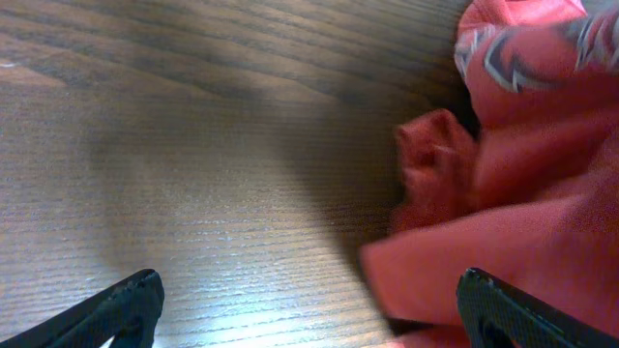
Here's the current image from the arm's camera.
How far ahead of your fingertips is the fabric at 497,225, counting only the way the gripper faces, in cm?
Roughly 5.0 cm ahead of the tips.
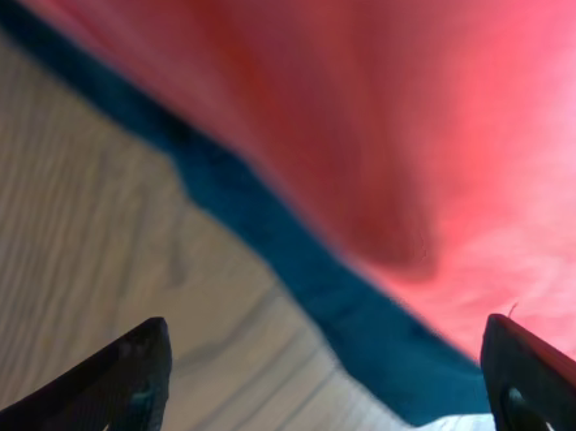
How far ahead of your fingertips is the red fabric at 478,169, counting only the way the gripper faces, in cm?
Roughly 3.3 cm ahead of the tips.
